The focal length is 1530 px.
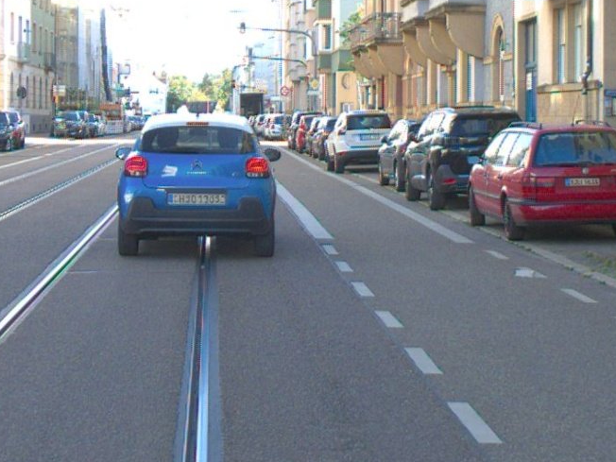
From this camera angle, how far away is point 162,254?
54.7 feet

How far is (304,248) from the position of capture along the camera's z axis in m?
17.6

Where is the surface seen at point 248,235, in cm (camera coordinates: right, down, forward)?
(-63, 4, 1614)

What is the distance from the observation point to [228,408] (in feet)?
26.8

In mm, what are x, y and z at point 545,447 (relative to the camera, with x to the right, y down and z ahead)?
(1111, 960, 7276)

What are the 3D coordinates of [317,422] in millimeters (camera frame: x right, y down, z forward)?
(47, 915, 7789)

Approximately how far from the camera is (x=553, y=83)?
3432 cm

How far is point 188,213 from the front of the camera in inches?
608

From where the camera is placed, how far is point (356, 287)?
13805 mm

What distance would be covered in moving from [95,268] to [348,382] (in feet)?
21.4

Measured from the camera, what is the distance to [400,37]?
200 feet

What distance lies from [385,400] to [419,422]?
0.60m

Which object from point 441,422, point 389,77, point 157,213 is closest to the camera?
point 441,422

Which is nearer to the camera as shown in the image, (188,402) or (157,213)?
(188,402)

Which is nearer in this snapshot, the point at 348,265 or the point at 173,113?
the point at 348,265

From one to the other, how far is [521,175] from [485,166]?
2.47 m

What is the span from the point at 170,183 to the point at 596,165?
238 inches

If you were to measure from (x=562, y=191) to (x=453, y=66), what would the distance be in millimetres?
30012

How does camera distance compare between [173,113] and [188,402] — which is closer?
[188,402]

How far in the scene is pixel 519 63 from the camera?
3848 centimetres

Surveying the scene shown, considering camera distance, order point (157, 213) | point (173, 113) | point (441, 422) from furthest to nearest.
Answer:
point (173, 113) → point (157, 213) → point (441, 422)

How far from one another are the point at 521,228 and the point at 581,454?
12570mm

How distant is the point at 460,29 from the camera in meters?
42.7
